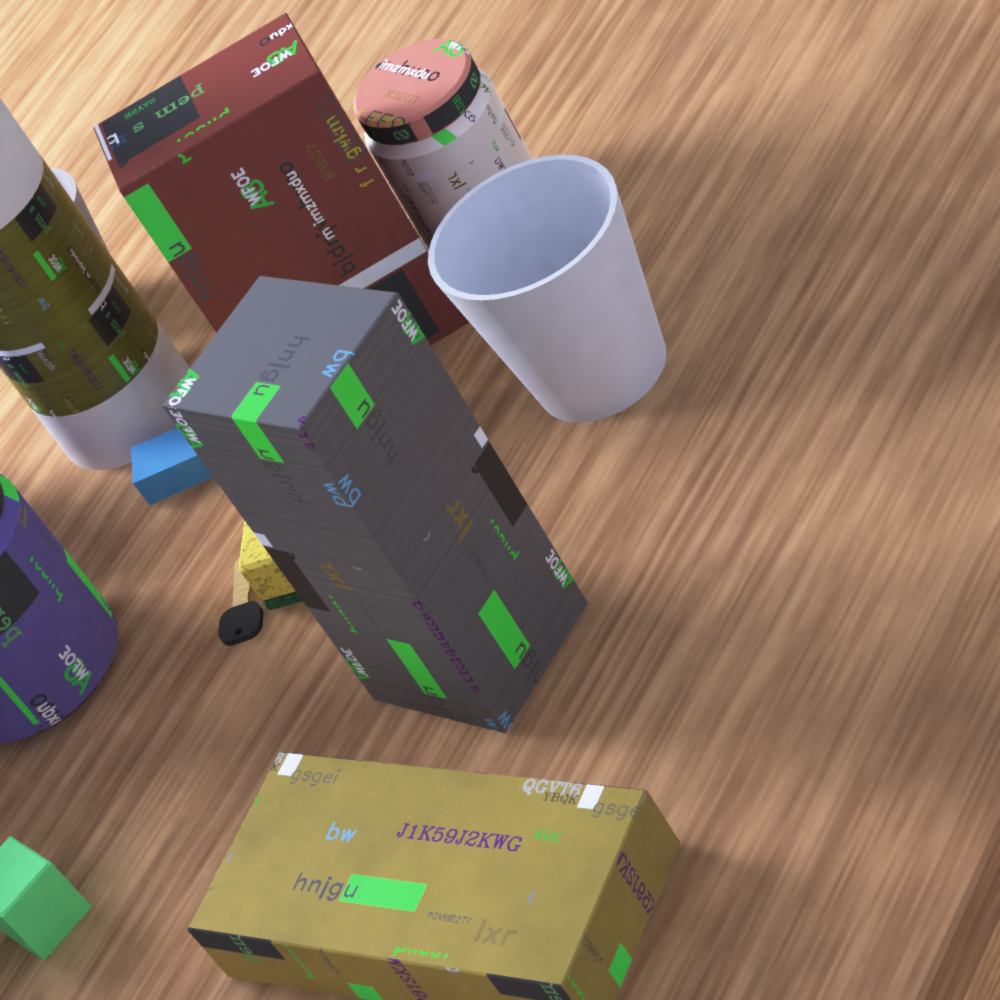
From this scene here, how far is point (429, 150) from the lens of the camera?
125.0 centimetres

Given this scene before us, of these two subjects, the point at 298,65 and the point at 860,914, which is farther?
the point at 298,65

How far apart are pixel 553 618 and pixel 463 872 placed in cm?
14.2

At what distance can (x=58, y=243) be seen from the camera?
48.91 inches

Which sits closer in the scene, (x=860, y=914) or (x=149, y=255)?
(x=860, y=914)

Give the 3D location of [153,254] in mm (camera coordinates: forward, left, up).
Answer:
(1434, 187, 133)

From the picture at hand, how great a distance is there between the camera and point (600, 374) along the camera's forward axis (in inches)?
46.00

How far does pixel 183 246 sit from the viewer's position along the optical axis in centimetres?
120.4

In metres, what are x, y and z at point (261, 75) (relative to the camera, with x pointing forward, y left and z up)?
(1.191, 0.107, 0.190)

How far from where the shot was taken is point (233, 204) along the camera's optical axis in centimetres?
119.9

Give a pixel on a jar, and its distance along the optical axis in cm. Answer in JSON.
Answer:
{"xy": [435, 128], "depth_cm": 124.5}

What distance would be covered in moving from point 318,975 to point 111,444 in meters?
0.376

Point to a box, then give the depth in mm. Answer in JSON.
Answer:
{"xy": [435, 883], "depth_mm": 998}

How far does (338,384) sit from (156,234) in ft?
0.823

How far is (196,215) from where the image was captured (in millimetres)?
1197

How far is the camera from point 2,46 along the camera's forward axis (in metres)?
1.665

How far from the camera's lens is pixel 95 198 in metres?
1.497

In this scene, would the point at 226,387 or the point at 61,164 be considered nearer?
the point at 226,387

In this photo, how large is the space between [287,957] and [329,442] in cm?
20.2
